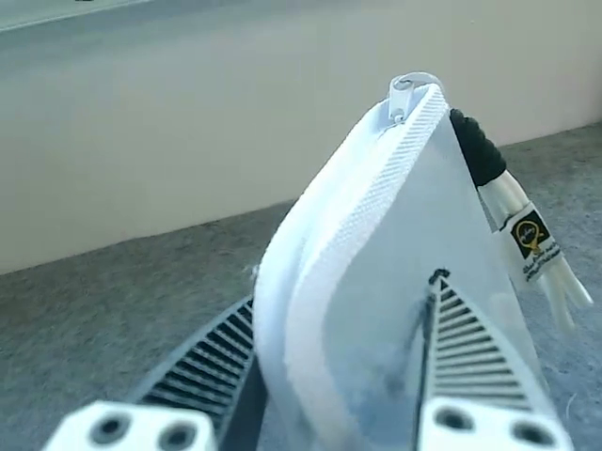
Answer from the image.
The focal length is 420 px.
- pixel 336,21 distance to camera (inches): 20
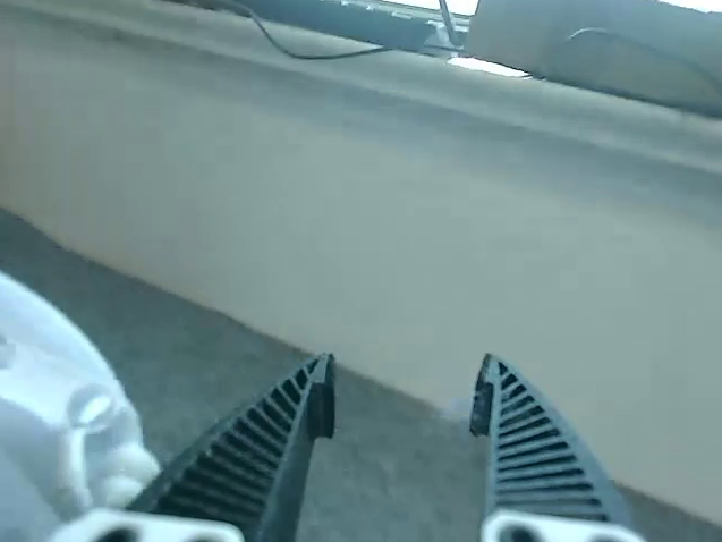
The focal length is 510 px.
- pixel 444,298 distance to camera (inches): 17
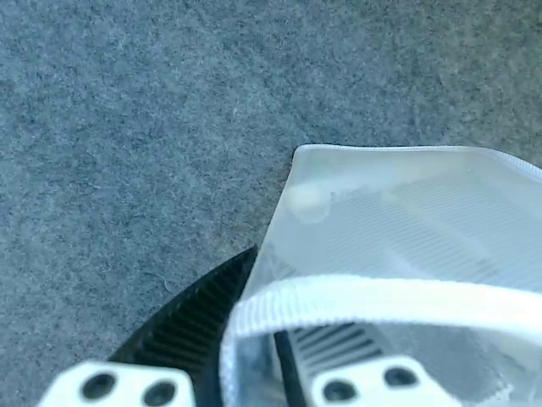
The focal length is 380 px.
- pixel 322,21 distance to camera (inches): 10
